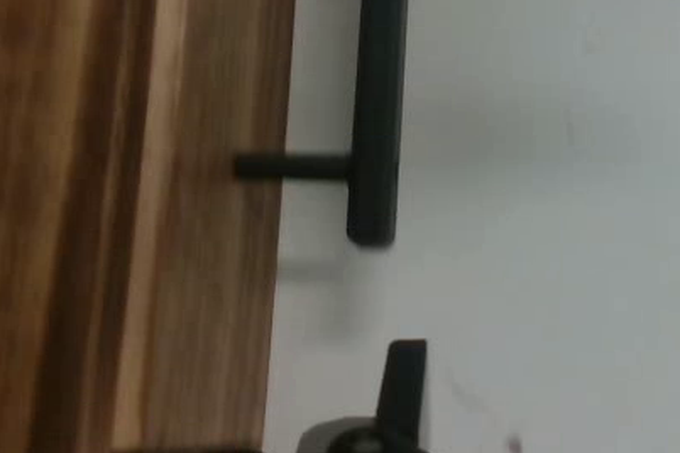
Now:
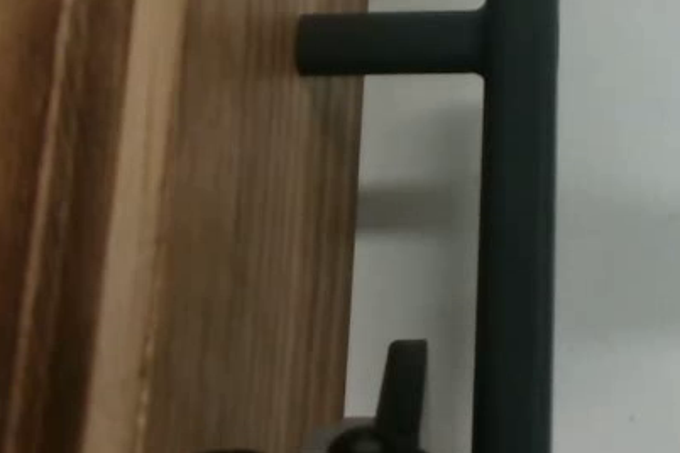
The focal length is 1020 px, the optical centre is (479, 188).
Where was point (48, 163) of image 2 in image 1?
out of view
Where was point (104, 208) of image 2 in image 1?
out of view
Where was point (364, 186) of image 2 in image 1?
out of view
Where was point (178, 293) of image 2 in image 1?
out of view
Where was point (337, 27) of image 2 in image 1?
out of view
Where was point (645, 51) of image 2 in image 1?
out of view
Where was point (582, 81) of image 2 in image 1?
out of view
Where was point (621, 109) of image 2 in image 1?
out of view
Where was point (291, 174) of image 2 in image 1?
out of view
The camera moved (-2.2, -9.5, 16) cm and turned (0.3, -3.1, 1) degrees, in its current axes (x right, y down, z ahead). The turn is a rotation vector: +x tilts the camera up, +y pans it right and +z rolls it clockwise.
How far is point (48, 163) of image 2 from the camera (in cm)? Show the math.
Same point in image 1: out of view, so can't triangulate
Depth ≈ 14.6 cm
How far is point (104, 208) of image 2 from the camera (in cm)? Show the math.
Same point in image 1: out of view, so can't triangulate
Depth ≈ 15.2 cm
